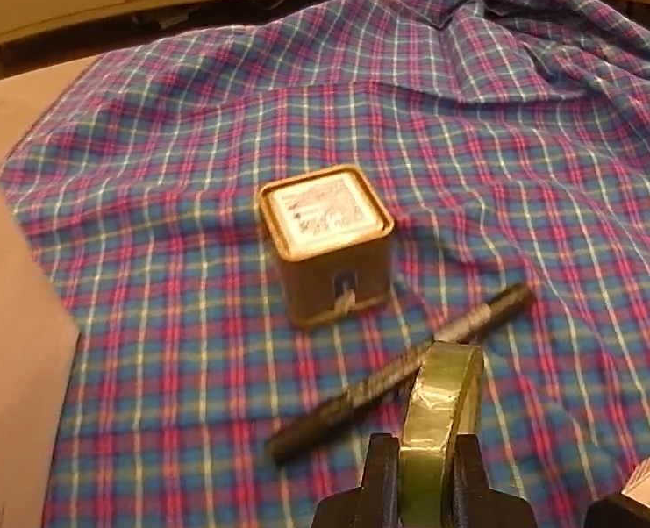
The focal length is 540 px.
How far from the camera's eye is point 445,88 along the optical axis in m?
0.37

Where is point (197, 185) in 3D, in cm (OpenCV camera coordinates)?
(-7.4, -4.6, 30.7)

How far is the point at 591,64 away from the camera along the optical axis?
0.38m

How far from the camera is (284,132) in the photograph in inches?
12.59

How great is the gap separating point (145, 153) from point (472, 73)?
0.23 m

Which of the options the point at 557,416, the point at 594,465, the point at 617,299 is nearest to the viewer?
the point at 594,465

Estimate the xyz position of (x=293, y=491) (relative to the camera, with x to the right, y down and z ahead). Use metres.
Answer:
(-0.014, 0.084, 0.189)

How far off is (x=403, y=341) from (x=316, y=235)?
0.200ft

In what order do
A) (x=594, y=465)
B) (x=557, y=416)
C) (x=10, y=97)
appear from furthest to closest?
(x=10, y=97)
(x=557, y=416)
(x=594, y=465)

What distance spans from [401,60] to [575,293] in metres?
0.24

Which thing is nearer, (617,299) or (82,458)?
(82,458)

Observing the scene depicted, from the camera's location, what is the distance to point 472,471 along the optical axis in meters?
0.10

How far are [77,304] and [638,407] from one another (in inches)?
10.52

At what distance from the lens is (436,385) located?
0.12 m

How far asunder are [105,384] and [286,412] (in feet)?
0.28

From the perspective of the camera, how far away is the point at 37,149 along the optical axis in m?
0.31

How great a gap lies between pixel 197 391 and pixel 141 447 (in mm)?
34

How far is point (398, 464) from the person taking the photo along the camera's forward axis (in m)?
0.10

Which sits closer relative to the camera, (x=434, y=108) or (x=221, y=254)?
(x=221, y=254)

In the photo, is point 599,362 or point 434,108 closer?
point 599,362

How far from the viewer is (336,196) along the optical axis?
0.729ft

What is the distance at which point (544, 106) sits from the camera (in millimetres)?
334

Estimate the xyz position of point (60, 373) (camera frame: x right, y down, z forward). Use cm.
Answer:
(-11.9, 4.5, 21.6)
